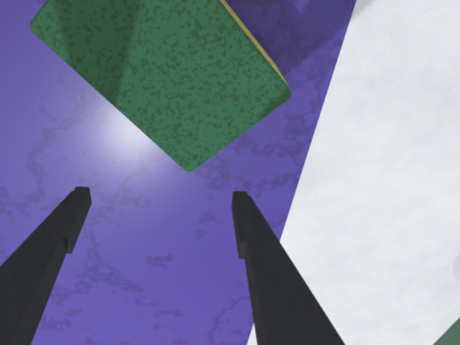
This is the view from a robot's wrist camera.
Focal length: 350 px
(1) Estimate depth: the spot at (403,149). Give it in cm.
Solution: 20.7
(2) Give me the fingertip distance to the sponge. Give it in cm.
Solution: 5.5
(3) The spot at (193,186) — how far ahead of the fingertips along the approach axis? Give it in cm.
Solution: 6.2
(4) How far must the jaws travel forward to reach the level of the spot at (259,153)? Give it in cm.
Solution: 6.1
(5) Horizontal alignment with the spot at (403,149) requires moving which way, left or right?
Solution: right
